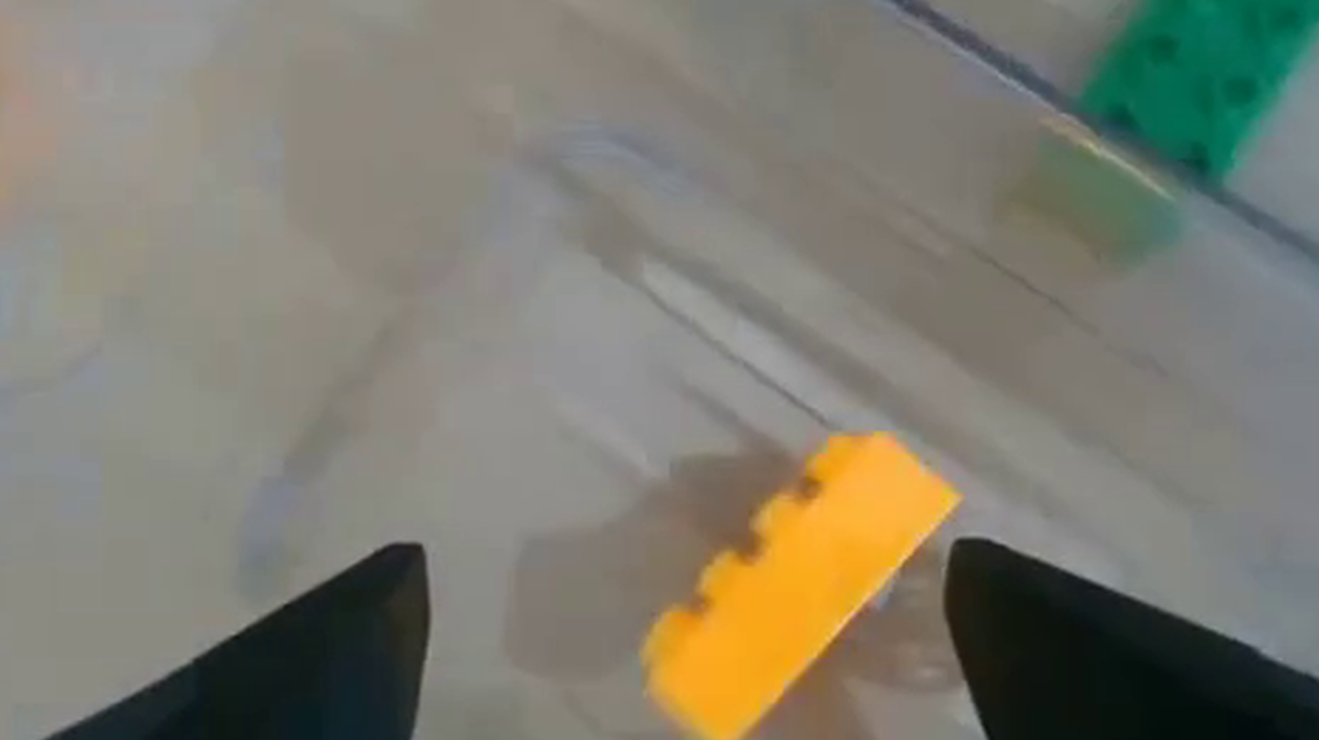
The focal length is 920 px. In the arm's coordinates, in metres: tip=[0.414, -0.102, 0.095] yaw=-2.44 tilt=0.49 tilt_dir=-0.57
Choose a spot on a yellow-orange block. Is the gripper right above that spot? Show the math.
Yellow-orange block: pixel (798, 591)
Spot straight below the gripper: (713, 564)
Error right in the image ≈ 0.017 m
Error up in the image ≈ -0.002 m
Image right, in the arm's axes = (cos(yaw), sin(yaw)) = (cos(-2.44), sin(-2.44)) = (-0.764, -0.645)
Image up, in the arm's axes = (-sin(yaw), cos(yaw)) = (0.645, -0.764)
Move = error right × image right + error up × image up = 0.017 × (-0.764, -0.645) + (-0.002) × (0.645, -0.764) = (-0.014, -0.009) m
Goal = tip + move = (0.414, -0.102) + (-0.014, -0.009) = (0.400, -0.111) m
Length of the move = √((-0.014)² + (-0.009)²) = 0.017 m
Lined up (within 0.02 m)? 0.017 < 0.02, so yes
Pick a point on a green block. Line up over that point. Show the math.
Green block: pixel (1229, 46)
Spot straight below the gripper: (713, 564)
Error right in the image ≈ 0.111 m
Error up in the image ≈ 0.112 m
Image right, in the arm's axes = (cos(yaw), sin(yaw)) = (cos(-2.44), sin(-2.44)) = (-0.764, -0.645)
Image up, in the arm's axes = (-sin(yaw), cos(yaw)) = (0.645, -0.764)
Move = error right × image right + error up × image up = 0.111 × (-0.764, -0.645) + 0.112 × (0.645, -0.764) = (-0.013, -0.157) m
Goal = tip + move = (0.414, -0.102) + (-0.013, -0.157) = (0.401, -0.259) m
Length of the move = √((-0.013)² + (-0.157)²) = 0.158 m
Already lined up (within 0.02 m)? 0.158 ≥ 0.02, so no
